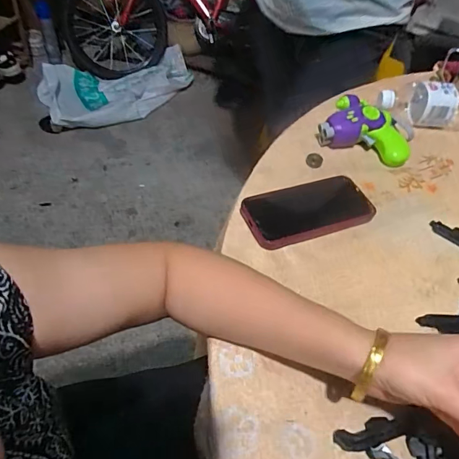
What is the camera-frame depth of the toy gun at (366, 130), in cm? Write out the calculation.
Edges: (317, 126), (409, 155)
Real size across the view ~ 14.4 cm
Apparent size = sqrt((409 - 317)**2 + (155 - 126)**2) = 96 px
Focal length ~ 410 px
Distance from the camera = focal length * real size / apparent size = 410 * 14.4 / 96 = 61.5 cm
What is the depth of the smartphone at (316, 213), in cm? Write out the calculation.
Edges: (248, 227), (367, 197)
Real size across the view ~ 15.4 cm
Apparent size = sqrt((367 - 248)**2 + (227 - 197)**2) = 123 px
Distance from the camera = focal length * real size / apparent size = 410 * 15.4 / 123 = 51.3 cm
